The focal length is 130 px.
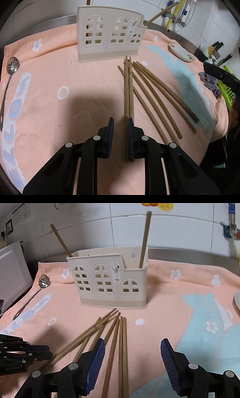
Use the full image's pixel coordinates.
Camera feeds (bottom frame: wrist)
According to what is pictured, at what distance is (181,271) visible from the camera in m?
0.38

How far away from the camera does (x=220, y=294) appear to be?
32.9cm

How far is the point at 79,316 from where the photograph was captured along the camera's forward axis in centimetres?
32.9

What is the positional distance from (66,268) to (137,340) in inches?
16.31

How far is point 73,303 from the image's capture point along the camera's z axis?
1.265 ft

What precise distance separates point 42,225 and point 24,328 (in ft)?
1.43

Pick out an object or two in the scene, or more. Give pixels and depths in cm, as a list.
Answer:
- ladle (43, 281): 51.2 cm
- towel (175, 300): 33.9 cm
- loose chopsticks (113, 345): 24.2 cm
- holder (108, 280): 29.7 cm

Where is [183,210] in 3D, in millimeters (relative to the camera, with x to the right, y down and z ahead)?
(179, -274, 293)

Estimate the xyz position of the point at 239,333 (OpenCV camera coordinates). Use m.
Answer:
(0.279, 0.073, 0.205)

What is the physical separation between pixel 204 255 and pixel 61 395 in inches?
17.71

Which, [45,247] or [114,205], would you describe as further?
[45,247]

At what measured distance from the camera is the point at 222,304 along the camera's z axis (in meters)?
0.30

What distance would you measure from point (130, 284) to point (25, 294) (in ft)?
1.74

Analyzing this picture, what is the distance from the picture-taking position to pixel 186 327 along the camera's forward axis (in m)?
0.26

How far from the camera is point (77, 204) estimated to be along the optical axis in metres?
0.36

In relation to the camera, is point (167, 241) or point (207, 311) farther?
point (167, 241)

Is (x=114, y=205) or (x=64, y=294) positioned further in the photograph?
(x=64, y=294)

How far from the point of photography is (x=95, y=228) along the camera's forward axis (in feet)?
1.34
